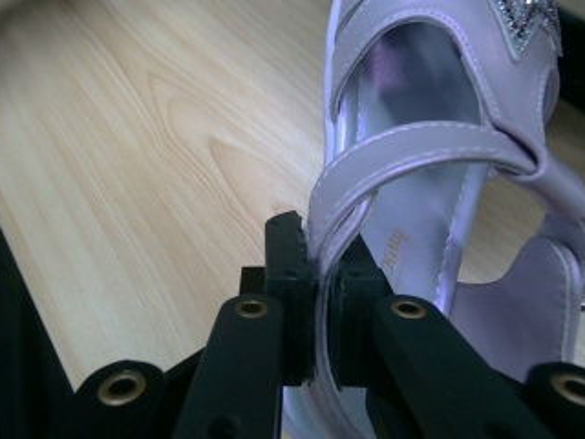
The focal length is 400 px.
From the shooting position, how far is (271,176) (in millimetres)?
203

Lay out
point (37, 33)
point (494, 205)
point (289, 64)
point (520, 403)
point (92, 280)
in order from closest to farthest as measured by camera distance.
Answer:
1. point (520, 403)
2. point (494, 205)
3. point (92, 280)
4. point (289, 64)
5. point (37, 33)

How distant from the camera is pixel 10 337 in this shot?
0.858 ft

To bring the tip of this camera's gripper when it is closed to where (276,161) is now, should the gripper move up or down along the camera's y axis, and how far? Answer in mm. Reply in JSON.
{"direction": "up", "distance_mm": 36}

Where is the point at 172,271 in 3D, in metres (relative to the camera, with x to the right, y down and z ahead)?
(-0.060, 0.026, 0.196)

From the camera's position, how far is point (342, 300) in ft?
0.257

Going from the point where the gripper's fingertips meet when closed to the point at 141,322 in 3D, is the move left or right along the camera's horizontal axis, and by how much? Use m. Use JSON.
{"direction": "left", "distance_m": 0.077}

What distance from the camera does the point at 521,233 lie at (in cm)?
16.8

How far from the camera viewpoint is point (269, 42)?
0.233 metres

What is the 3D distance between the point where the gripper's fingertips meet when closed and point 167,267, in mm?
109

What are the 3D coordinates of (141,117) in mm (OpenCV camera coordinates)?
(-91, -61, 235)

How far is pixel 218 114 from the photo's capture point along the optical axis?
22.4 centimetres

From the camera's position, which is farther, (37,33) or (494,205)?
(37,33)

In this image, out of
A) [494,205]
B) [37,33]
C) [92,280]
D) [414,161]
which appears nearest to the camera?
[414,161]

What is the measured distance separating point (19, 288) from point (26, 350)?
4.9 centimetres

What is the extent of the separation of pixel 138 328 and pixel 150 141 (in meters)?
0.106

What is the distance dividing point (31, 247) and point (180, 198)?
93 millimetres

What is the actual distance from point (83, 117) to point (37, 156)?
1.47 inches

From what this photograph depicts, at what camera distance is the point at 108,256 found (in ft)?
0.676

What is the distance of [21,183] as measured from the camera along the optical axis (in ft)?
0.777

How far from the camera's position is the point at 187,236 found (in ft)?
0.659

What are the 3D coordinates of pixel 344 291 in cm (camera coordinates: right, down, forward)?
(1.0, 1.4, 7.8)

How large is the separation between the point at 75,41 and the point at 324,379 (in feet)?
0.960

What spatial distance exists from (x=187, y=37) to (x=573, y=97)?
0.212 meters

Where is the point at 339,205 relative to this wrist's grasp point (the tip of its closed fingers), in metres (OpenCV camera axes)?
(0.007, -0.009, -0.024)

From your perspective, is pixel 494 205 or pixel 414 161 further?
pixel 494 205
